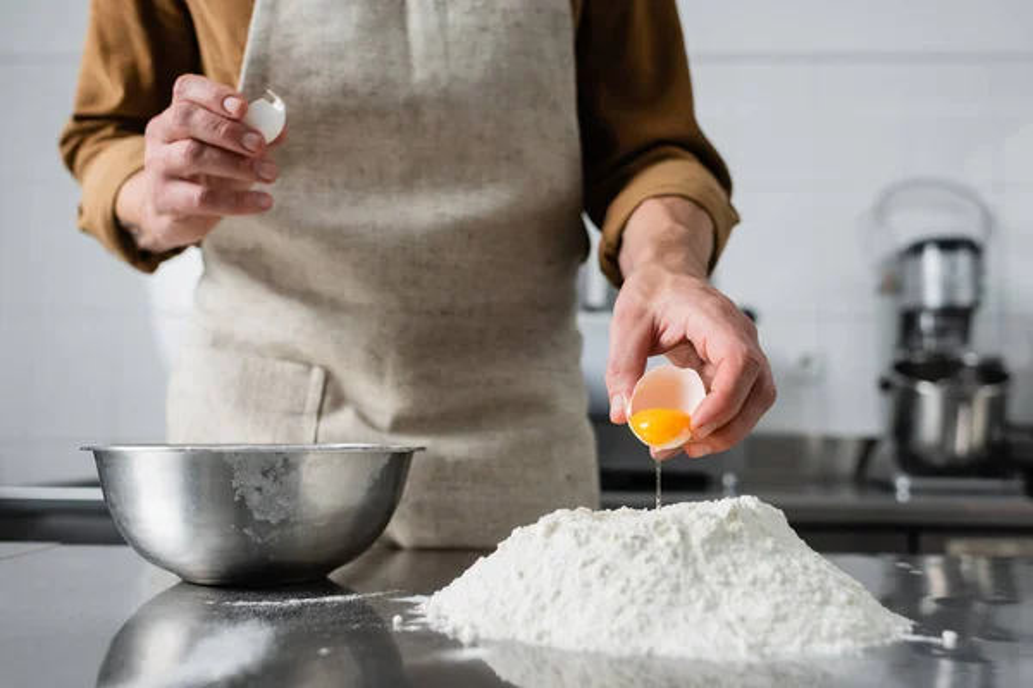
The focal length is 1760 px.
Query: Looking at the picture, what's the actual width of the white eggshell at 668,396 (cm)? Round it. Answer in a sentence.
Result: The physical width of the white eggshell at 668,396 comes out to 5 cm.
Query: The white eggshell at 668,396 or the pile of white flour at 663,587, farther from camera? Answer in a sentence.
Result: Of the white eggshell at 668,396 and the pile of white flour at 663,587, the one with the larger depth is the white eggshell.
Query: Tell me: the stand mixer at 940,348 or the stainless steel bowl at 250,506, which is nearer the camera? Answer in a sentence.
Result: Comparing how far the stand mixer at 940,348 and the stainless steel bowl at 250,506 are from the camera, the nearer is the stainless steel bowl.
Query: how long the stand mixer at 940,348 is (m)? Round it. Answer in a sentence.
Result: Tip to tip, the stand mixer at 940,348 measures about 0.45 m.
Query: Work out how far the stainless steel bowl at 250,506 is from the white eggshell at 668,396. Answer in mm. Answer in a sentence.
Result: The distance from the stainless steel bowl at 250,506 to the white eggshell at 668,396 is 282 mm.
